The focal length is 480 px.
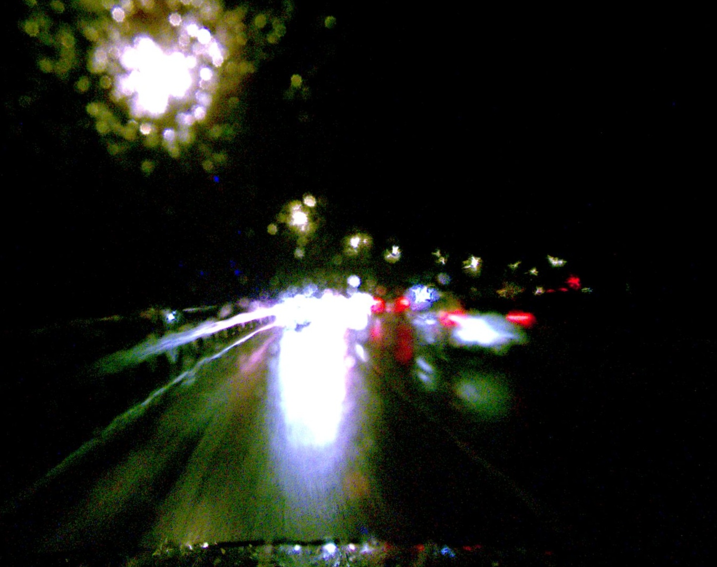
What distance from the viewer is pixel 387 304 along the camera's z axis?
22.9 m

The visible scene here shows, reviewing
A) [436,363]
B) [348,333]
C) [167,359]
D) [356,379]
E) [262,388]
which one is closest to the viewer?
[262,388]

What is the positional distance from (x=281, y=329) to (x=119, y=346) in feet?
29.8

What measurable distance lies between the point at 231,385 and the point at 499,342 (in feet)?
16.7

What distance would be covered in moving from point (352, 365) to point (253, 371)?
94.3 inches

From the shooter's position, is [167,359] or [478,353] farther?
[167,359]

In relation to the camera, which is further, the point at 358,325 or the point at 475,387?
the point at 358,325

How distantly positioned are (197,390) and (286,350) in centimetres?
612

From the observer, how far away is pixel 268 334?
19.3m

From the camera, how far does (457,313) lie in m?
10.4

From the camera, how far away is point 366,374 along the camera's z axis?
10.00m

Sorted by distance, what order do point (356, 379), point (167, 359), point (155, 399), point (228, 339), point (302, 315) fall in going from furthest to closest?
point (302, 315), point (228, 339), point (167, 359), point (356, 379), point (155, 399)

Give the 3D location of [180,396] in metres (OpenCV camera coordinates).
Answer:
(-2.94, 1.88, 7.60)

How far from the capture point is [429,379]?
31.5 ft

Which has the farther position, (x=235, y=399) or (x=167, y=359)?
(x=167, y=359)

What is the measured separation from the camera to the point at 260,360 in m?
12.0

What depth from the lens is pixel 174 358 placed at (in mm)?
11613

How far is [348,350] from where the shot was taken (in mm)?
14013

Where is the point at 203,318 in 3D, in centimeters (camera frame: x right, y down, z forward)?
(-782, 178, 2358)

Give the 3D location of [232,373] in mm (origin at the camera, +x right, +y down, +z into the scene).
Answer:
(-2700, 1942, 10045)

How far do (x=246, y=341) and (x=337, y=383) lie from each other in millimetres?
8135

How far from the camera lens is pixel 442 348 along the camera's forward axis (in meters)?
10.9

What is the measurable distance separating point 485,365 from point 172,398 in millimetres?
5749
